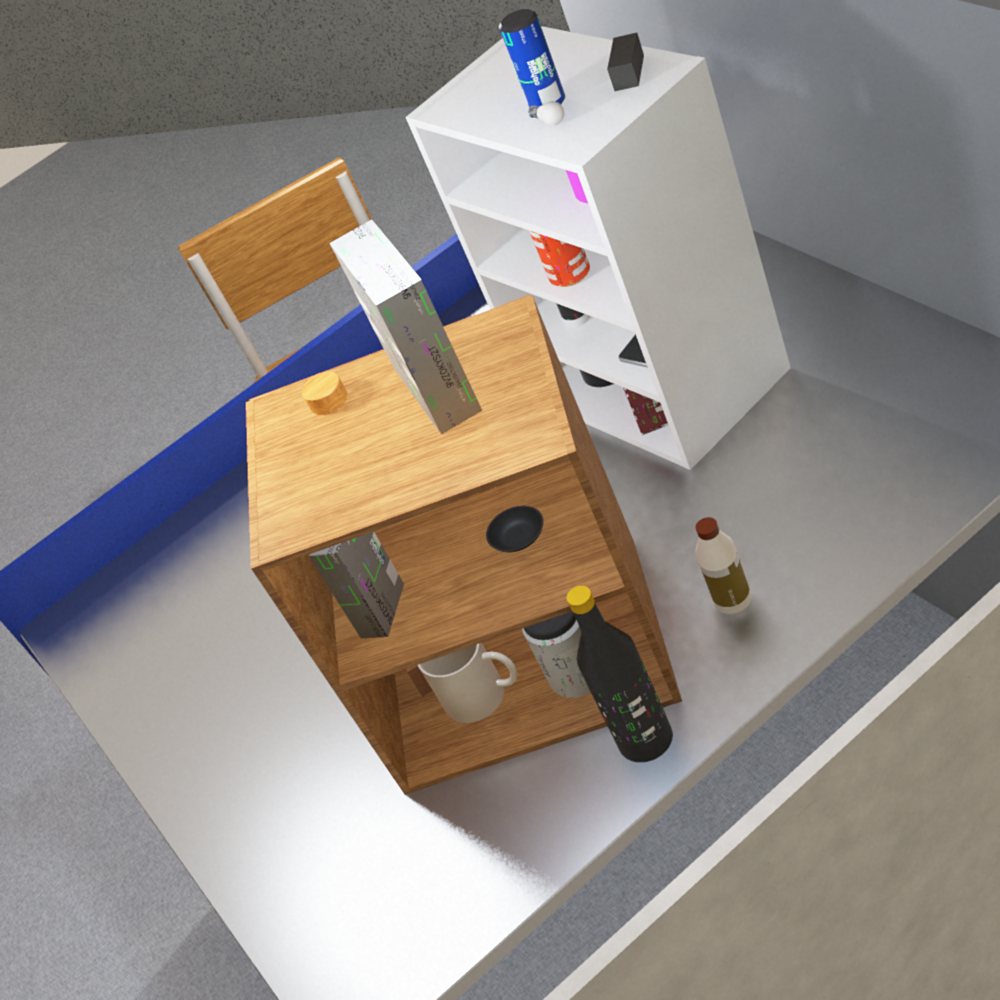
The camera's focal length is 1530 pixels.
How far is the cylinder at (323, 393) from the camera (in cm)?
191.2
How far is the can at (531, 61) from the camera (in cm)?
202.4
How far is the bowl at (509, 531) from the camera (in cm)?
204.9
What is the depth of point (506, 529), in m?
2.02
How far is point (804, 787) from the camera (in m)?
1.60
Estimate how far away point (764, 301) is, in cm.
232.7
